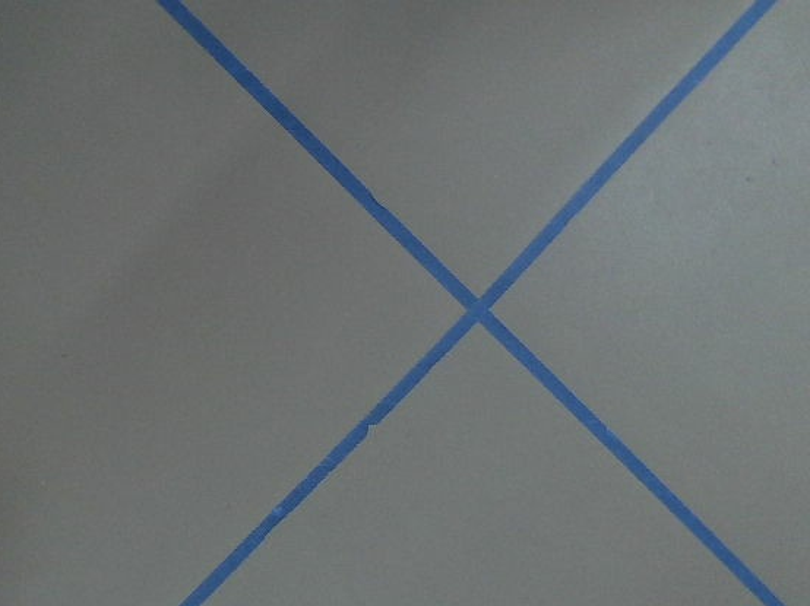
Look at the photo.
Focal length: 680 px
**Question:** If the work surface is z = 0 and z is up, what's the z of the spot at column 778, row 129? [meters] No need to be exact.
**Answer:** 0.00 meters

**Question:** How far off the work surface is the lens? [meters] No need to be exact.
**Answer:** 0.43 meters

